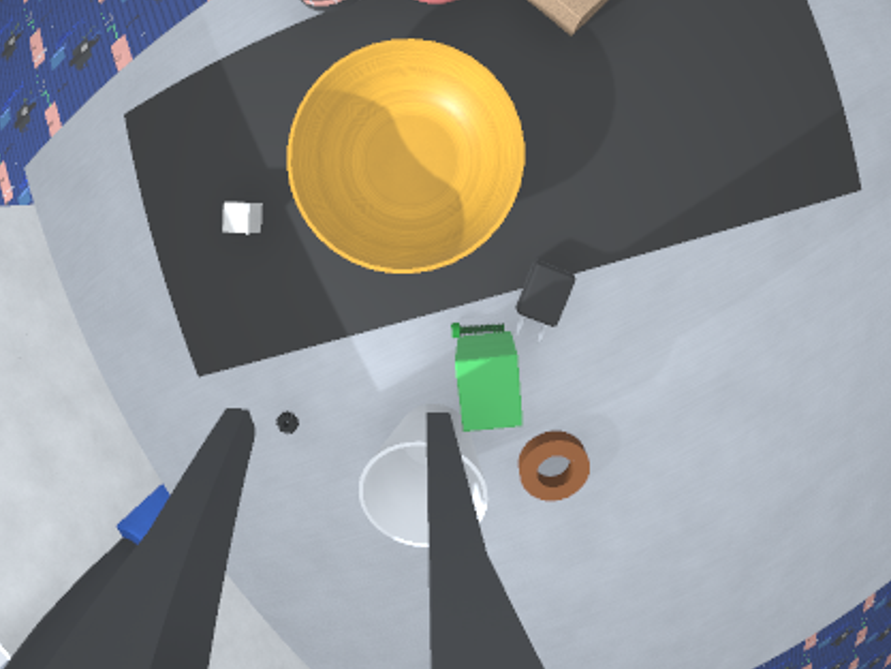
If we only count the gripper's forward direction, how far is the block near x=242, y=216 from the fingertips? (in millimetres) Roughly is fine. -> 247 millimeters
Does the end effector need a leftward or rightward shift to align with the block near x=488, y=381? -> right
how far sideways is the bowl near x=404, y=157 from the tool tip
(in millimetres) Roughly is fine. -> right 13 millimeters
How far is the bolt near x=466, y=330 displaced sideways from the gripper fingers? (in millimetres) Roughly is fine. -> right 61 millimeters
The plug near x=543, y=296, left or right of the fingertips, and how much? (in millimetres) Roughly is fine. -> right 118 millimeters
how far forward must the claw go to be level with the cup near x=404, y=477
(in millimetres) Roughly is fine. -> 142 millimeters
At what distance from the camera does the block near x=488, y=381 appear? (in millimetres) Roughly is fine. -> 318 millimeters
